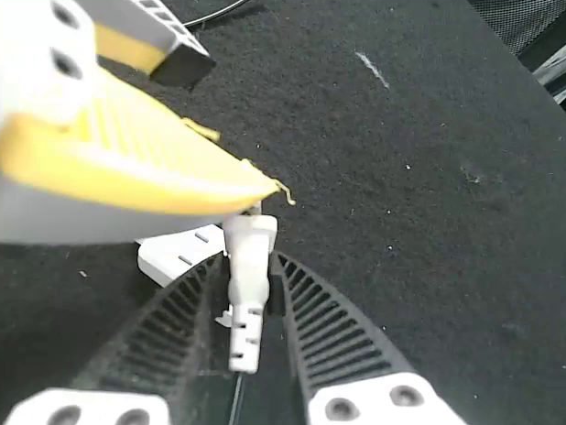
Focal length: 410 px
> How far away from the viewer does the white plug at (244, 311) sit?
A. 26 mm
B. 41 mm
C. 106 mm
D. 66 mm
C. 106 mm
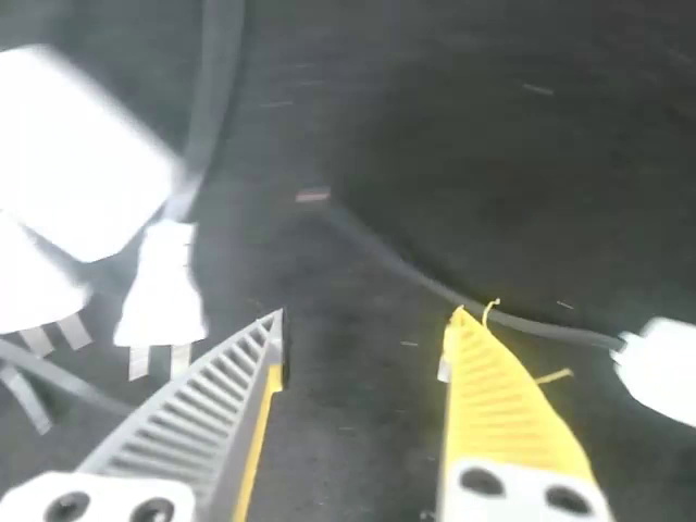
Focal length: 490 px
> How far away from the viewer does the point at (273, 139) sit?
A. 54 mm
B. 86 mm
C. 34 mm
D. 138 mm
D. 138 mm
